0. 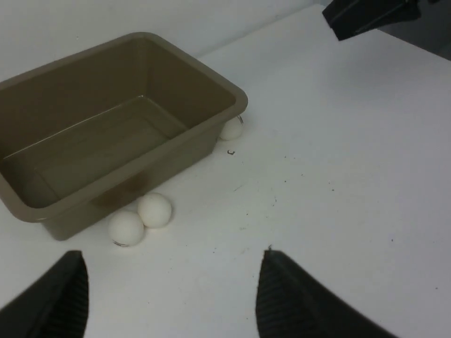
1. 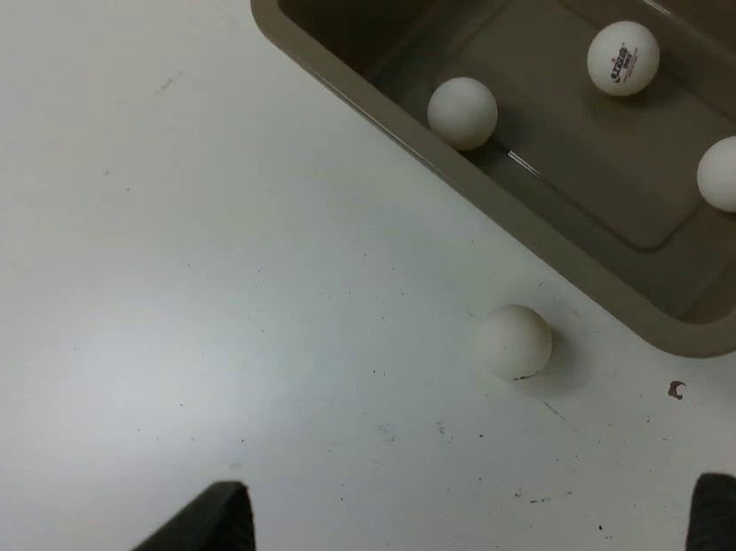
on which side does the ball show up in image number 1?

right

